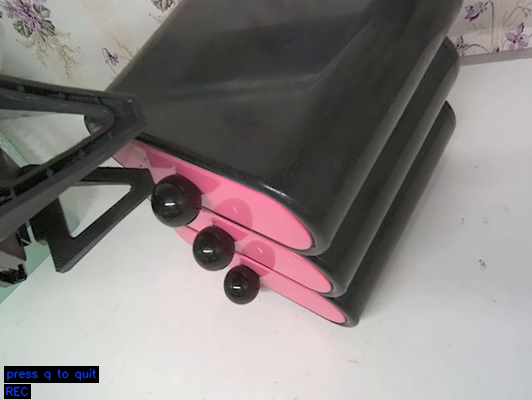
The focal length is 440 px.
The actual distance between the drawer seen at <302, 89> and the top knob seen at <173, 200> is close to four inches.
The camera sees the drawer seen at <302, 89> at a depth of nine inches.
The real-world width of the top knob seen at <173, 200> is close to one inch.
